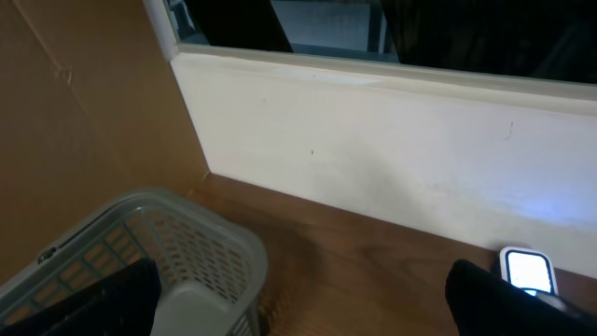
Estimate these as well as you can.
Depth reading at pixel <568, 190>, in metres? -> 0.520 m
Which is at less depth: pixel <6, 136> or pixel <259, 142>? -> pixel <6, 136>
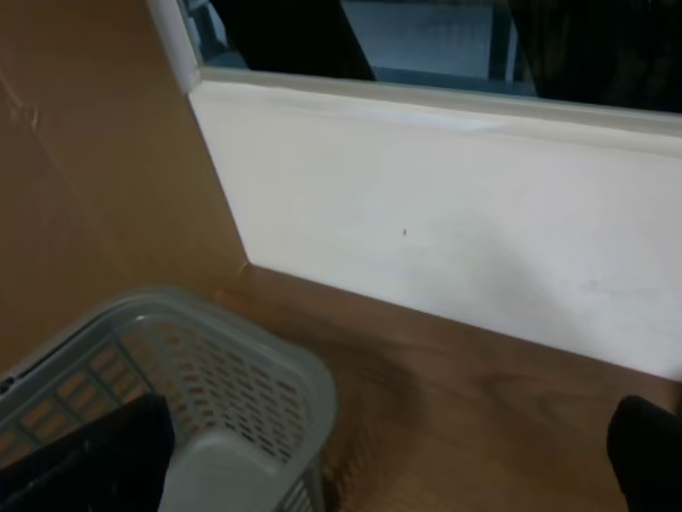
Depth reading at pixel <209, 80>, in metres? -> 0.717 m
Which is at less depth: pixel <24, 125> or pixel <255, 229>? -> pixel <24, 125>
